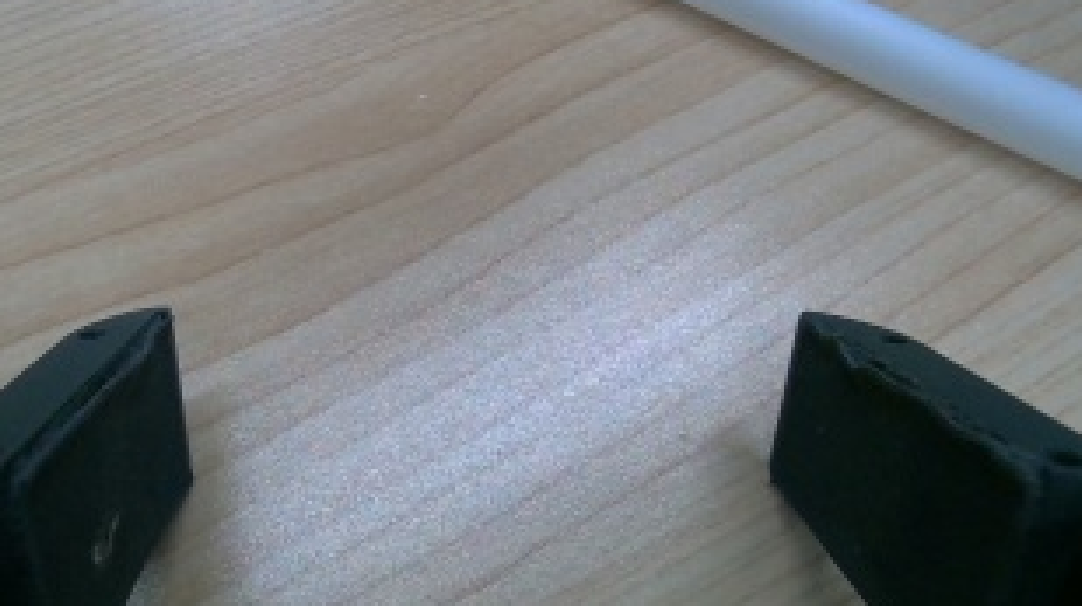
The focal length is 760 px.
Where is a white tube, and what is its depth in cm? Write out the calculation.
Location: (1010, 103)
Endpoints: (873, 85), (902, 17)
Apparent size = √((902 - 873)² + (85 - 17)²) = 74 px
True size ≈ 1.2 cm
Depth = focal length · true size / apparent size = 760 · 1.2 / 74 = 12.3 cm
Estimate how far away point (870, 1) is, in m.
0.143
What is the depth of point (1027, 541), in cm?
5.6
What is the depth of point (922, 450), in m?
0.065
